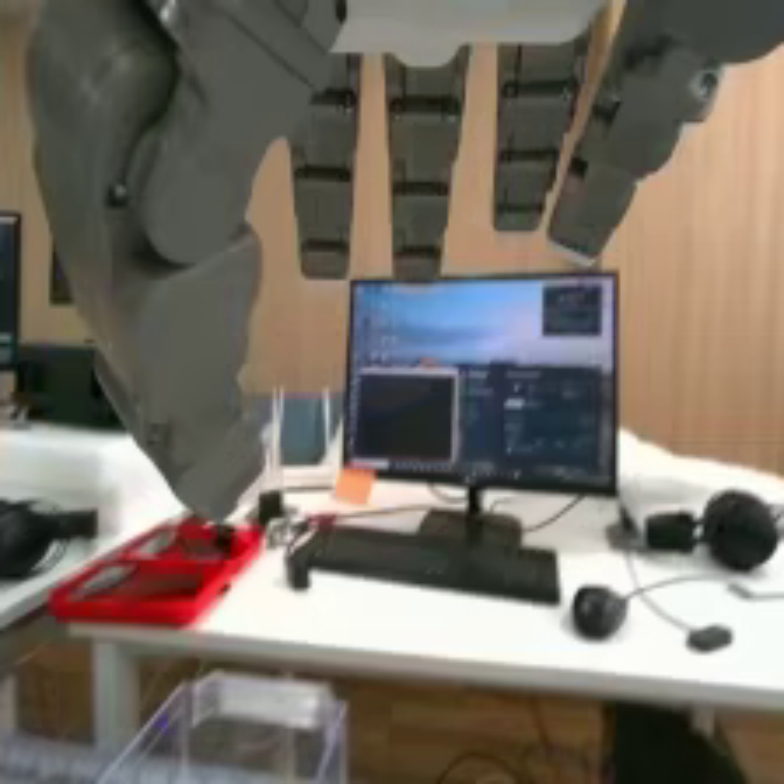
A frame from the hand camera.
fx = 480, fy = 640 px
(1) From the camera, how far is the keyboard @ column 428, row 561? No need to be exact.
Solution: roughly 81 cm
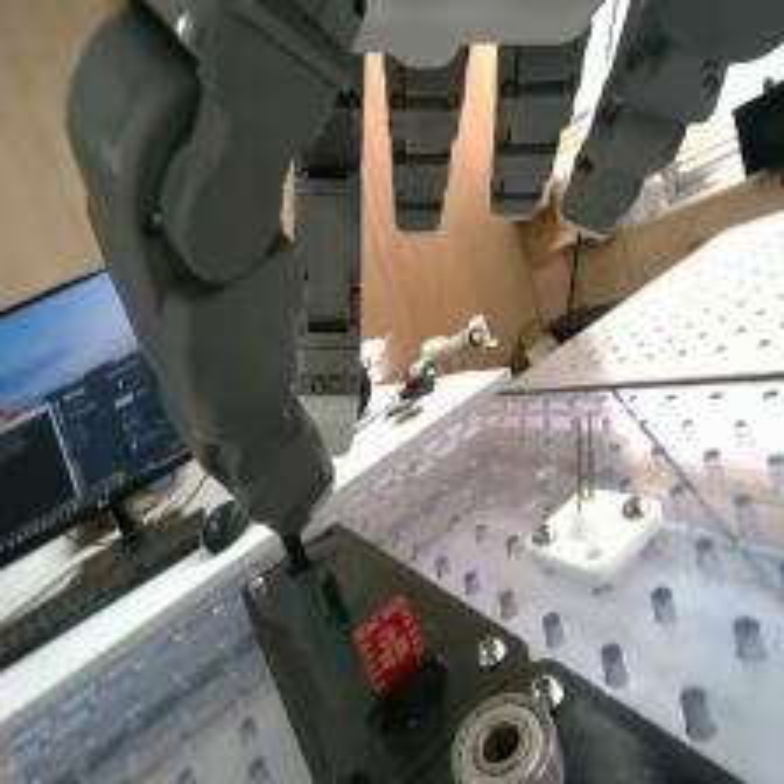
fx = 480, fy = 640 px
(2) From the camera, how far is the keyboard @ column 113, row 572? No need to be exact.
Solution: roughly 77 cm
